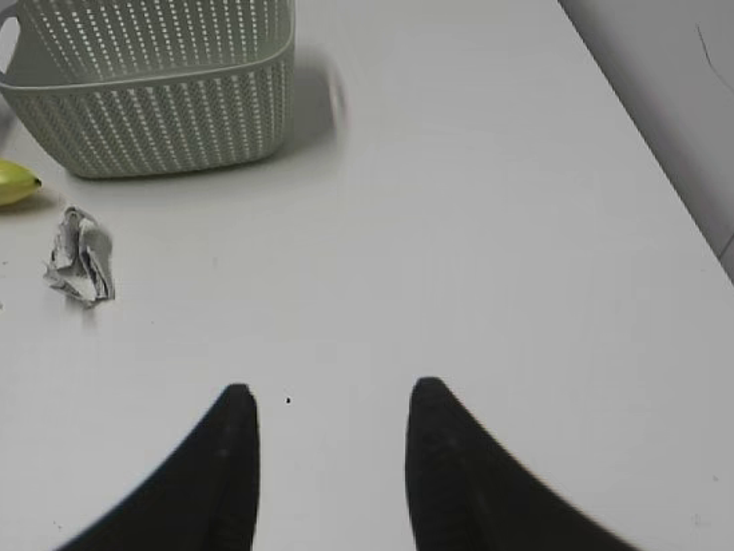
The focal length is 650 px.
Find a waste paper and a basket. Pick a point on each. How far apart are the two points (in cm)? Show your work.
Waste paper: at (79, 256), depth ≈ 43.2 cm
Basket: at (150, 80), depth ≈ 41.5 cm
Offset across the image ≈ 12.1 cm
Depth offset = 43.2 − 41.5 = 1.7 cm
Total distance = √(offset across the image² + depth offset²) = √(12.1² + 1.7²) = 12.2 cm
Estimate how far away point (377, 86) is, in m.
0.540
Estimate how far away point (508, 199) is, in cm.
45.4
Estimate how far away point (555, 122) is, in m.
0.498
